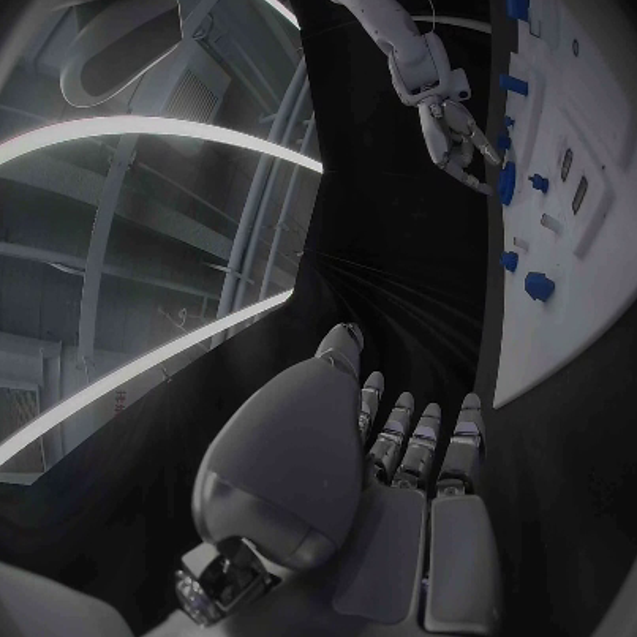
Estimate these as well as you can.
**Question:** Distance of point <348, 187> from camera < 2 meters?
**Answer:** Yes

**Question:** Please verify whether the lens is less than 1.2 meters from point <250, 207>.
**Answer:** No

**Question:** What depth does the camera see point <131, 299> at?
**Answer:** In camera coordinates, point <131, 299> has a depth of 1.57 meters.

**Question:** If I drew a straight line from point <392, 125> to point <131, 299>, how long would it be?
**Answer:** Point <392, 125> and point <131, 299> are 2.32 meters apart.

